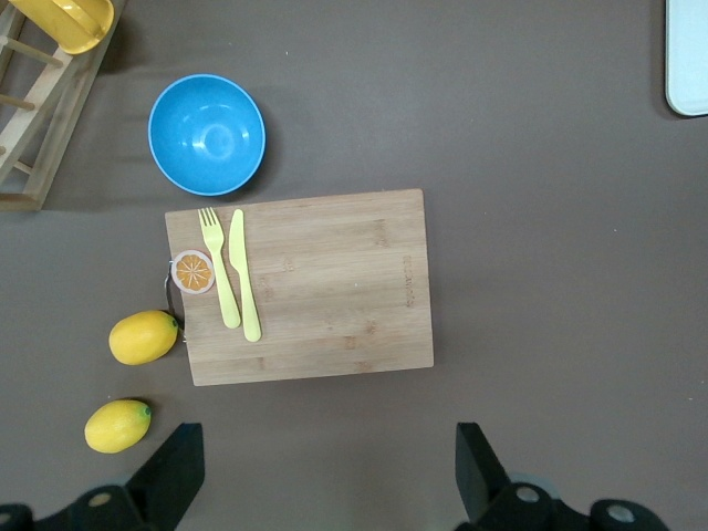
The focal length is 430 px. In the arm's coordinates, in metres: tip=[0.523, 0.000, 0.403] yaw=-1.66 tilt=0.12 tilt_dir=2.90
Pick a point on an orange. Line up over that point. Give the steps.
Orange: pixel (193, 268)
Where the gripper would land: (354, 256)
Error right in the picture ≈ -0.210 m
Error up in the picture ≈ -0.012 m
Picture right, in the arm's axes = (cos(yaw), sin(yaw)) = (cos(-1.66), sin(-1.66)) = (-0.089, -0.996)
Picture up, in the arm's axes = (-sin(yaw), cos(yaw)) = (0.996, -0.089)
Move = error right × picture right + error up × picture up = -0.210 × (-0.089, -0.996) + (-0.012) × (0.996, -0.089) = (0.007, 0.210) m
Target = tip + move = (0.523, 0.000) + (0.007, 0.210) = (0.530, 0.210) m
Distance to move = √(0.007² + 0.210²) = 0.210 m
Lined up to begin with (within 0.02 m)? 0.210 ≥ 0.02, so no
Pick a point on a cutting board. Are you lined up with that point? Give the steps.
Cutting board: pixel (337, 262)
Where the gripper would land: (354, 256)
Error right in the picture ≈ -0.021 m
Error up in the picture ≈ -0.008 m
Picture right, in the arm's axes = (cos(yaw), sin(yaw)) = (cos(-1.66), sin(-1.66)) = (-0.089, -0.996)
Picture up, in the arm's axes = (-sin(yaw), cos(yaw)) = (0.996, -0.089)
Move = error right × picture right + error up × picture up = -0.021 × (-0.089, -0.996) + (-0.008) × (0.996, -0.089) = (-0.006, 0.022) m
Target = tip + move = (0.523, 0.000) + (-0.006, 0.022) = (0.517, 0.022) m
Distance to move = √((-0.006)² + 0.022²) = 0.023 m
Lined up (within 0.02 m)? 0.023 ≥ 0.02, so no
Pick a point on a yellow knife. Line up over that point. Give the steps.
Yellow knife: pixel (237, 237)
Where the gripper would land: (354, 256)
Error right in the picture ≈ -0.150 m
Error up in the picture ≈ 0.028 m
Picture right, in the arm's axes = (cos(yaw), sin(yaw)) = (cos(-1.66), sin(-1.66)) = (-0.089, -0.996)
Picture up, in the arm's axes = (-sin(yaw), cos(yaw)) = (0.996, -0.089)
Move = error right × picture right + error up × picture up = -0.150 × (-0.089, -0.996) + 0.028 × (0.996, -0.089) = (0.041, 0.147) m
Target = tip + move = (0.523, 0.000) + (0.041, 0.147) = (0.564, 0.147) m
Distance to move = √(0.041² + 0.147²) = 0.153 m
Lined up to begin with (within 0.02 m)? 0.153 ≥ 0.02, so no
